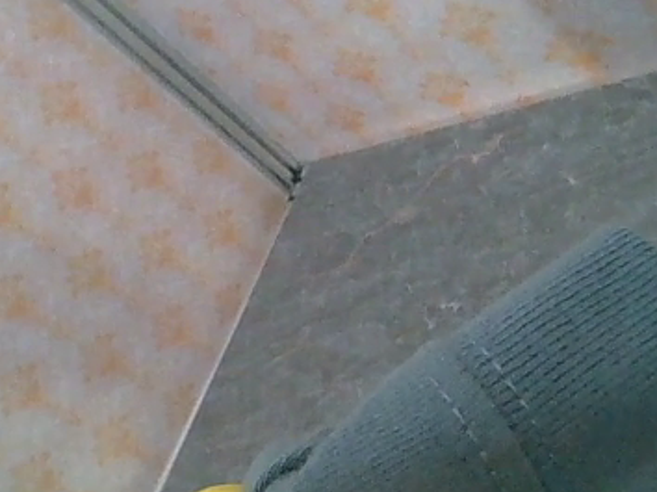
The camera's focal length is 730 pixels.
Q: Estimate the distance between the camera and the surface at <511, 262>. Give it in meters. Reply in plain English.
A: Close to 0.595 m.
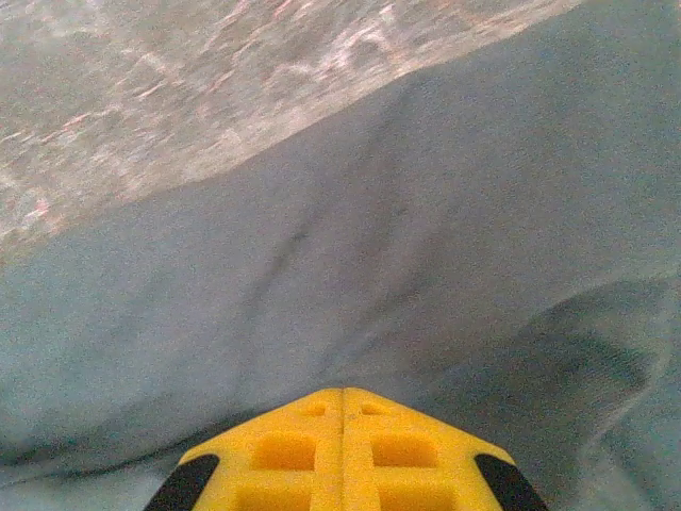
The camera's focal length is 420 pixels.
Q: Estimate the distance between the camera and the surface at <76, 266>. Give it in meters. Reply in plain English.
A: Close to 0.149 m.
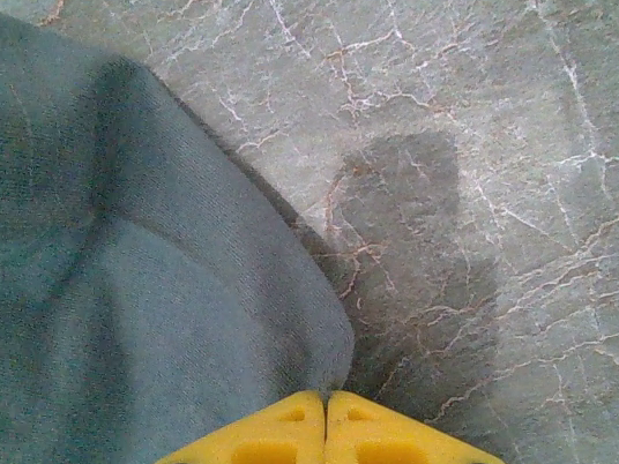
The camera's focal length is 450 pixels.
Q: Estimate the distance between the camera and the surface at <558, 149>. Give it in meters. Reply in plain English.
A: Close to 0.104 m.
